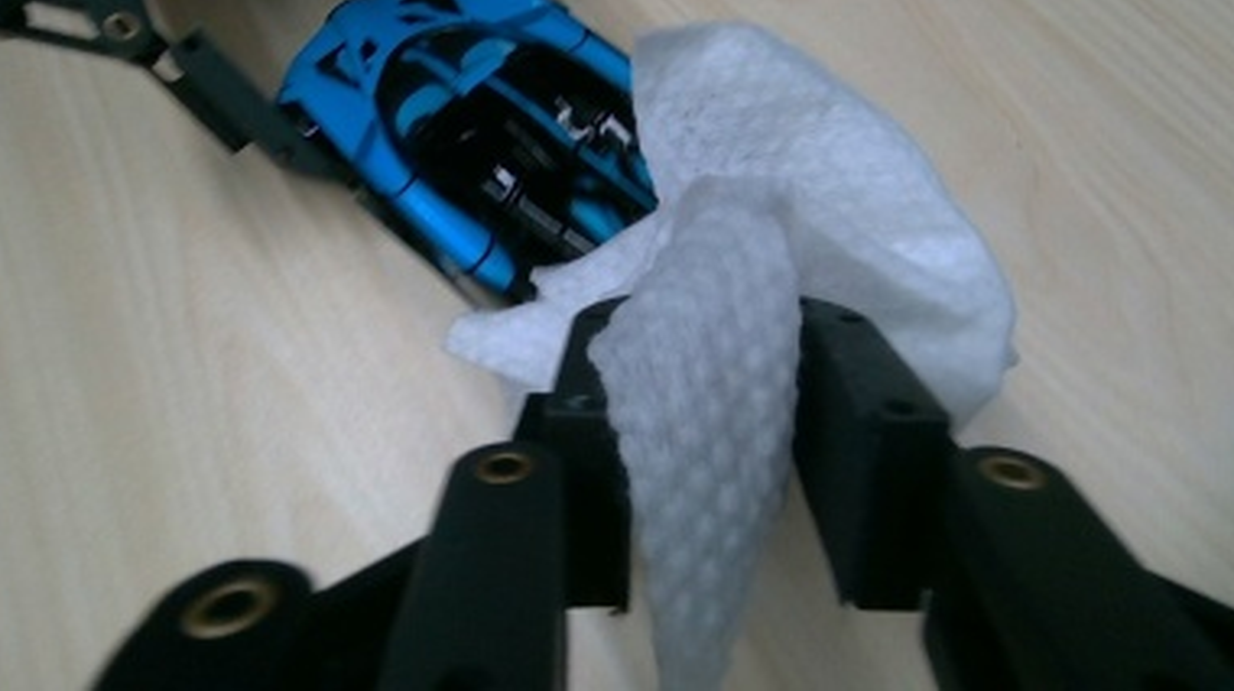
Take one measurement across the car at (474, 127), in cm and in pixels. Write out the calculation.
Actual size ≈ 6.3 cm
Opposite edges: (384, 218), (579, 23)
Apparent size = √((579 − 384)² + (218 − 23)²) = 276 px
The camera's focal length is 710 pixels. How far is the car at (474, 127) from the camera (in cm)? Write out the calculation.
Distance = focal length × actual size ÷ apparent size = 710 × 6.3 ÷ 276 = 16.2 cm
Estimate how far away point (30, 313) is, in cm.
16.7
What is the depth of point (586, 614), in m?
0.131
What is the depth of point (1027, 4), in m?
0.192
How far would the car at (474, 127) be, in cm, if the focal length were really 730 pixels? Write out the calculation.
Distance = focal length × actual size ÷ apparent size = 730 × 6.3 ÷ 276 = 16.7 cm
